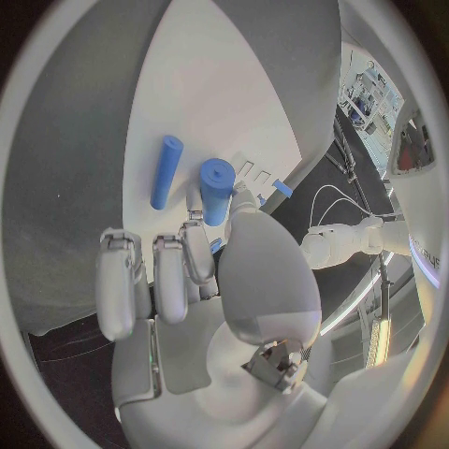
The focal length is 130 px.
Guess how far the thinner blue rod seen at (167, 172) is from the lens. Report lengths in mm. 77 mm
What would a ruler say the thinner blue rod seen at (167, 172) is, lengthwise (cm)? 4.9 cm
